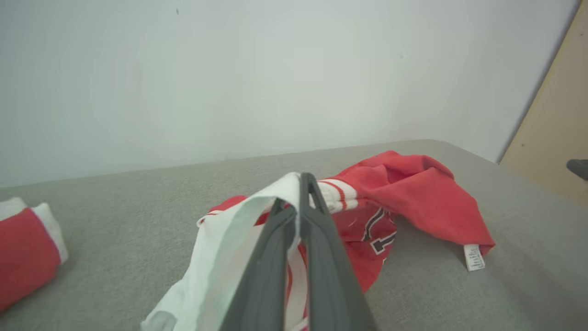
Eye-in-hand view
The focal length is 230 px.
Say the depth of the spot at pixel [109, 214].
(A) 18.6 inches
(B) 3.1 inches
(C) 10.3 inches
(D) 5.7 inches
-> C
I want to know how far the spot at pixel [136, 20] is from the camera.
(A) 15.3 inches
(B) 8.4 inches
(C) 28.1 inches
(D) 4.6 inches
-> A
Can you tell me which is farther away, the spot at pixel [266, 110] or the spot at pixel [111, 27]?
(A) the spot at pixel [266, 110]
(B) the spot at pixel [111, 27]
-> A
